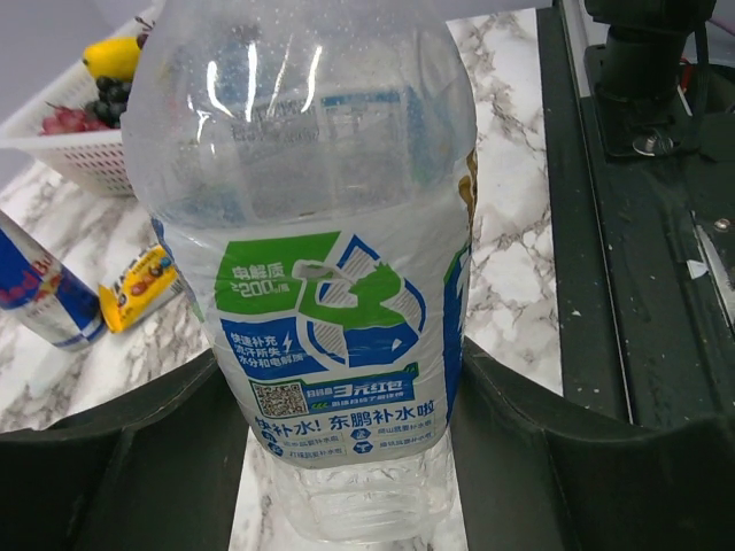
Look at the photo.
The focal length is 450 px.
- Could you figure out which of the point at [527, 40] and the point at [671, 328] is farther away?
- Looking at the point at [527, 40] and the point at [671, 328], the one further back is the point at [527, 40].
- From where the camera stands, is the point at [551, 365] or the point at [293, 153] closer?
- Of the point at [551, 365] and the point at [293, 153], the shallower in depth is the point at [293, 153].
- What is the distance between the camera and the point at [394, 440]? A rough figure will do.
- Looking through the camera, the point at [394, 440] is about 4in away.
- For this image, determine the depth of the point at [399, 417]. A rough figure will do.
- The estimated depth of the point at [399, 417] from the camera is 4in.
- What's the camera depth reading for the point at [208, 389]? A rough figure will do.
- The camera sees the point at [208, 389] at a depth of 4in.
